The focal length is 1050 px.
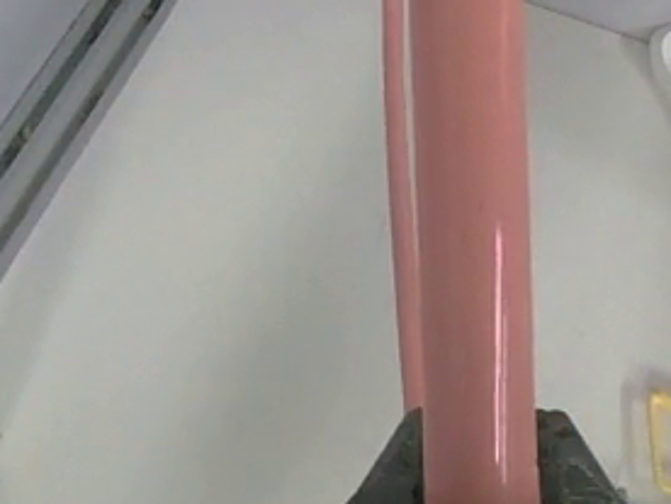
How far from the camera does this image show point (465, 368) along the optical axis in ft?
0.311

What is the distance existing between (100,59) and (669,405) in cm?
41.6

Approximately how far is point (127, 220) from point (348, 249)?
12.3cm

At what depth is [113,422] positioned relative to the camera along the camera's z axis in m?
0.542

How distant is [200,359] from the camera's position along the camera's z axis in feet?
1.843

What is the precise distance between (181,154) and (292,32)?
0.117 metres

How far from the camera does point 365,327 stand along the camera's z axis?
574mm

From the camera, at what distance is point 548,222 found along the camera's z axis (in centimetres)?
61.5

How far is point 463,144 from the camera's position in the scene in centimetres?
9.3

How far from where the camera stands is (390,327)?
57.4 centimetres

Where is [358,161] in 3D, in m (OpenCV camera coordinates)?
(0.017, -0.053, 0.635)

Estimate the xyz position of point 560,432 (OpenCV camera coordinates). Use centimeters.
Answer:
(2.9, 2.3, 13.0)

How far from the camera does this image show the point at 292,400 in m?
0.550

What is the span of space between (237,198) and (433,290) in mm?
526

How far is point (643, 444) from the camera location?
541 millimetres

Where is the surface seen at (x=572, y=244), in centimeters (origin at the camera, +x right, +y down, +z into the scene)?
(14.2, -0.4, 60.9)
